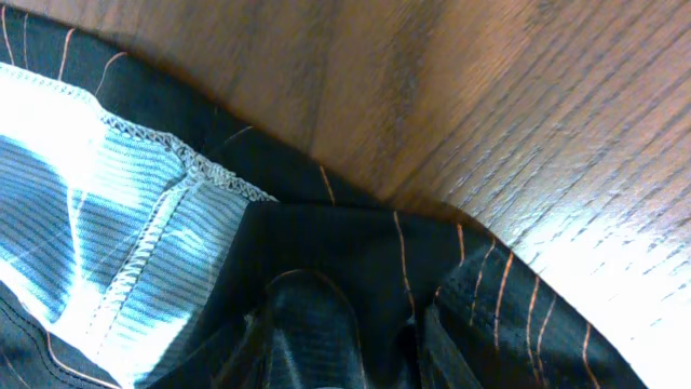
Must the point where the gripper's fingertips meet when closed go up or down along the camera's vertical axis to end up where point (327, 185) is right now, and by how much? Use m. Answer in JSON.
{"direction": "up", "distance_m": 0.037}

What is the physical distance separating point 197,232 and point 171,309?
2.7 cm

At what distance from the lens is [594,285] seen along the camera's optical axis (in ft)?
0.28

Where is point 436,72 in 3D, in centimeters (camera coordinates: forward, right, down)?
(7.8, 2.1, -2.7)

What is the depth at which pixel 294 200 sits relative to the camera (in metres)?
0.09

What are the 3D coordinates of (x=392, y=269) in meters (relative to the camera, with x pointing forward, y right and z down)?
(0.088, 0.013, 0.019)

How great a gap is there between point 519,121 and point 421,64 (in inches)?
1.00

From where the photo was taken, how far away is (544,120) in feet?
0.25

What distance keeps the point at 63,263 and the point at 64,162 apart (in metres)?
0.03

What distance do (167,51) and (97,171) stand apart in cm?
4.1

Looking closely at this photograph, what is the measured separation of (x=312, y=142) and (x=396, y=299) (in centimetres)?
4.5

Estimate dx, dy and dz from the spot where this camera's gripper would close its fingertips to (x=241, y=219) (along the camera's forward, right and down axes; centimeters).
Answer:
(0.0, -2.7, -2.8)

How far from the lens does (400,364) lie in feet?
0.30

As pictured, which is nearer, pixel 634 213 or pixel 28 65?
pixel 634 213

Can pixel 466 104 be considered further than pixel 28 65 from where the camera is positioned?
No

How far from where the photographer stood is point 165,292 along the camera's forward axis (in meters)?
0.10

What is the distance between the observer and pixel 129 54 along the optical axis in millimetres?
93

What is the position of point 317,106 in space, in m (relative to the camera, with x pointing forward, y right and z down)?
(0.086, -0.006, -0.021)

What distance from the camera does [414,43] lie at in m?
0.08

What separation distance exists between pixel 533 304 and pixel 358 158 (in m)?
0.06

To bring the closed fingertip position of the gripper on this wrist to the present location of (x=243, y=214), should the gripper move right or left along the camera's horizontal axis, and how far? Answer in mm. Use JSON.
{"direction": "left", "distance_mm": 26}

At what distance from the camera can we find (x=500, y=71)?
75mm

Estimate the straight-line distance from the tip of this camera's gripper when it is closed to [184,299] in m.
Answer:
0.05

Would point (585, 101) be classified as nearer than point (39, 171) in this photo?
Yes

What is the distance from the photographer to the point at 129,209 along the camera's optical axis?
0.10 metres
